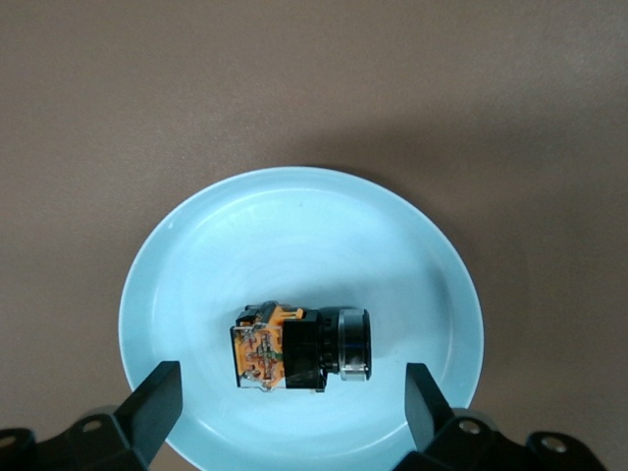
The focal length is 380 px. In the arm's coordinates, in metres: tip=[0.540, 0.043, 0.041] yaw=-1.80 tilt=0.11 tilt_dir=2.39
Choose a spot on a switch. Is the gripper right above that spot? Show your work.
Switch: at (298, 348)
Going straight down, the gripper lands at: (297, 365)
Error right in the image ≈ 0.001 m
Error up in the image ≈ 0.008 m
Image right, in the arm's axes = (cos(yaw), sin(yaw)) = (cos(-1.80), sin(-1.80)) = (-0.227, -0.974)
Image up, in the arm's axes = (-sin(yaw), cos(yaw)) = (0.974, -0.227)
Move = error right × image right + error up × image up = 0.001 × (-0.227, -0.974) + 0.008 × (0.974, -0.227) = (0.008, -0.003) m
Target = tip + move = (0.540, 0.043) + (0.008, -0.003) = (0.548, 0.040) m
Length of the move = √(0.008² + (-0.003)²) = 0.009 m
Lined up (within 0.02 m)? 0.009 < 0.02, so yes
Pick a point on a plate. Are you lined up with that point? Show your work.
Plate: at (295, 211)
Going straight down, the gripper lands at: (297, 365)
Error right in the image ≈ -0.001 m
Error up in the image ≈ 0.071 m
Image right, in the arm's axes = (cos(yaw), sin(yaw)) = (cos(-1.80), sin(-1.80)) = (-0.227, -0.974)
Image up, in the arm's axes = (-sin(yaw), cos(yaw)) = (0.974, -0.227)
Move = error right × image right + error up × image up = -0.001 × (-0.227, -0.974) + 0.071 × (0.974, -0.227) = (0.069, -0.015) m
Target = tip + move = (0.540, 0.043) + (0.069, -0.015) = (0.609, 0.028) m
Length of the move = √(0.069² + (-0.015)²) = 0.071 m
Lined up (within 0.02 m)? 0.071 ≥ 0.02, so no
